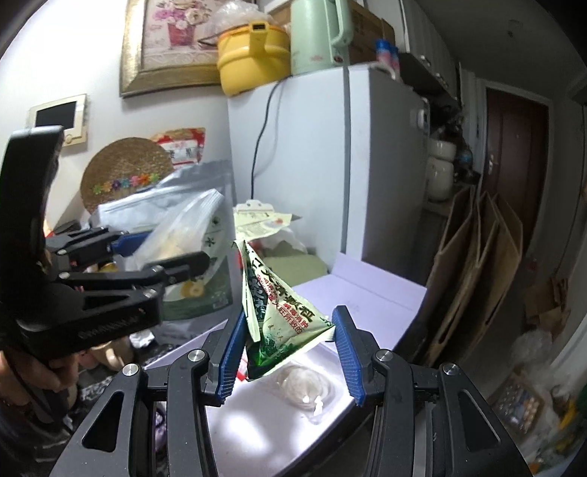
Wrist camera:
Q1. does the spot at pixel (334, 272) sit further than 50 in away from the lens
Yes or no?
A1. no

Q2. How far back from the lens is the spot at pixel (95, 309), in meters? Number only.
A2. 0.072

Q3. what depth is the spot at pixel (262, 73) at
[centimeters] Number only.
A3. 50.7

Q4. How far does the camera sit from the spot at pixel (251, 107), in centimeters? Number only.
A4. 57.0

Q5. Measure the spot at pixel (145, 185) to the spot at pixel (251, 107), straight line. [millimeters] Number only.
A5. 358

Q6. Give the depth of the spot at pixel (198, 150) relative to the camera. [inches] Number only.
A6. 24.6

